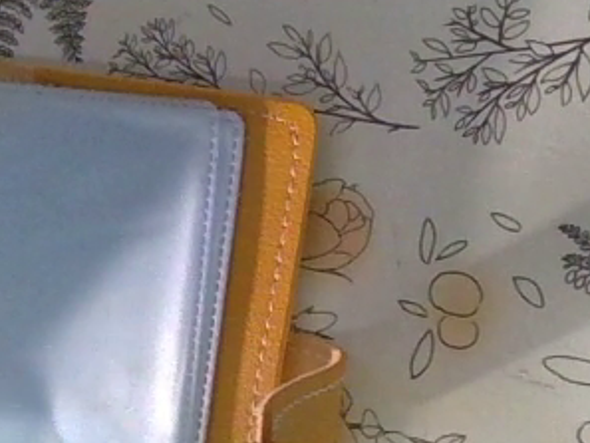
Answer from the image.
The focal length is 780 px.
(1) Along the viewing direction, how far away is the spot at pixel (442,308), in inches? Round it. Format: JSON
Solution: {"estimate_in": 5}
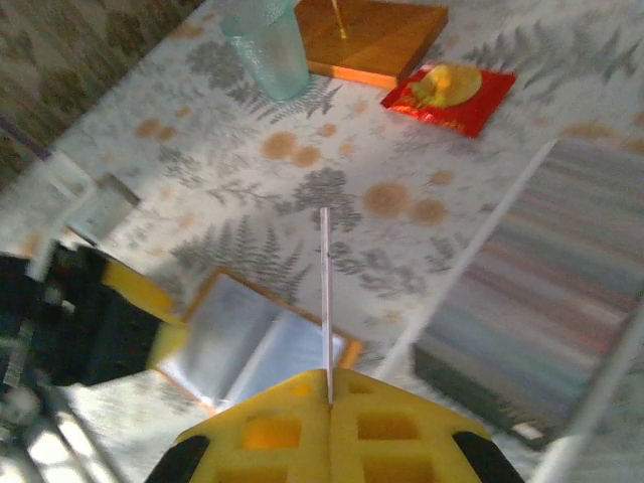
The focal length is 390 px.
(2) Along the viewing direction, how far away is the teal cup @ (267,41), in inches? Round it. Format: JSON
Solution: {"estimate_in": 16}
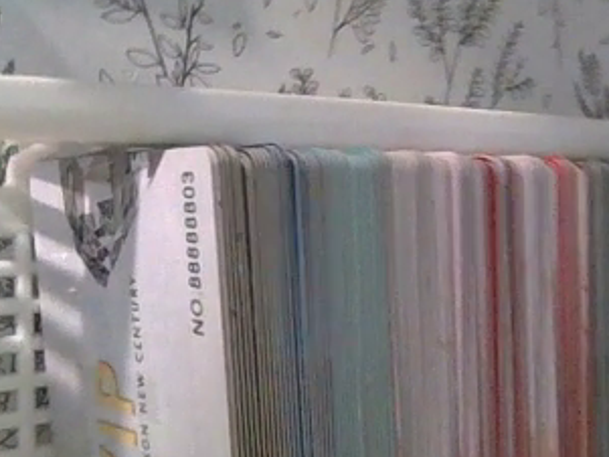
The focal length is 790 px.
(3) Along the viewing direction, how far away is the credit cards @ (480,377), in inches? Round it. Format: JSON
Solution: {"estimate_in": 6}
